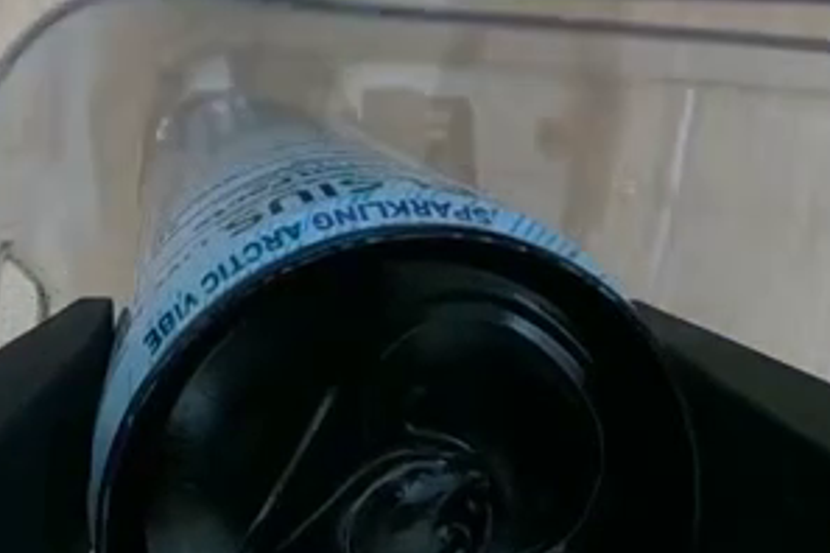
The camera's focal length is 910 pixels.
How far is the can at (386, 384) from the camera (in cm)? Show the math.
Real span ≈ 5.1 cm
Endpoints: (107, 384), (672, 384)
Apparent span = 672 - 107 = 565 px
Depth = focal length * real span / apparent span = 910 * 5.1 / 565 = 8.2 cm
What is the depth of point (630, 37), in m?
0.240
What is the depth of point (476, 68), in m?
0.240
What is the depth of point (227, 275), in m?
0.079
